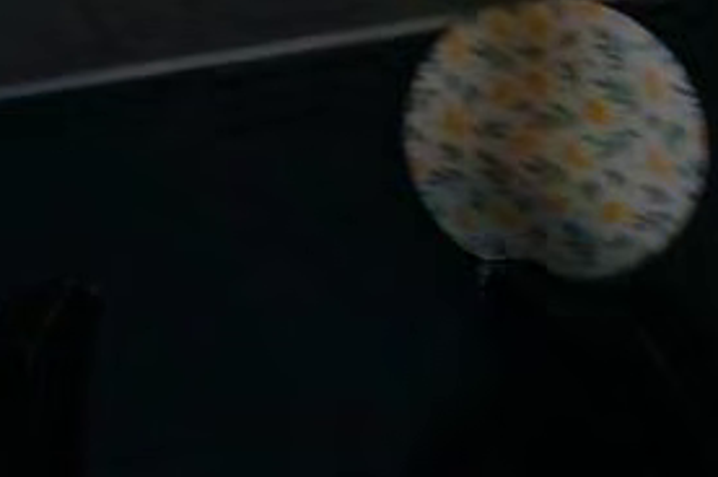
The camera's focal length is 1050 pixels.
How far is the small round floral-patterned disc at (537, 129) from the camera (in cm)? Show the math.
Real size ≈ 19.3 cm
Endpoints: (411, 103), (705, 165)
Size in pixels = sqrt((705 - 411)^2 + (165 - 103)^2) = 300 px
Distance = focal length * real size / size in pixels = 1050 * 19.3 / 300 = 67.5 cm
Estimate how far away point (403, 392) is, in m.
0.67
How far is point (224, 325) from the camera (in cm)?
68.8
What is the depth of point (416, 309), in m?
0.68
